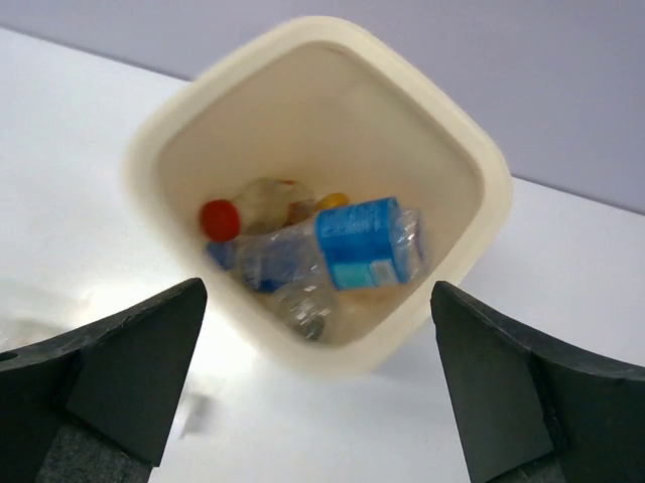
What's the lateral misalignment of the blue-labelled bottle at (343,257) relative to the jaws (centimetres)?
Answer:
1.4 centimetres to the right
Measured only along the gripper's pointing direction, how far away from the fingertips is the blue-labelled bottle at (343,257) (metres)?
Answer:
0.111 metres
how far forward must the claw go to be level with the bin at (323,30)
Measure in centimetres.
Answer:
19.9 centimetres
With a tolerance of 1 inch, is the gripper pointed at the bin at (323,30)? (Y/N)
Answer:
Y
